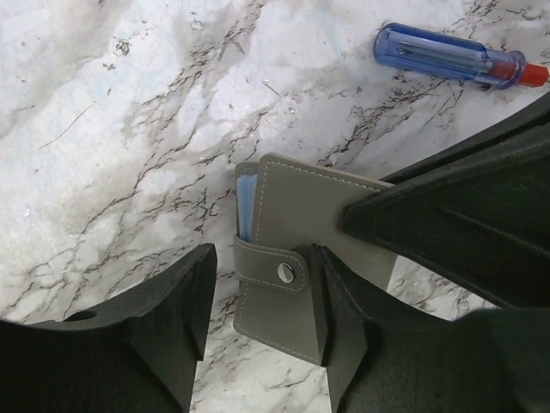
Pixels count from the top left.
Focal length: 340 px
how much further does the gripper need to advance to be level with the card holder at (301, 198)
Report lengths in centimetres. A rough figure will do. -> Around 2 cm forward.
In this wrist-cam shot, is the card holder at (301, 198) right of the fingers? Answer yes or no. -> Yes.
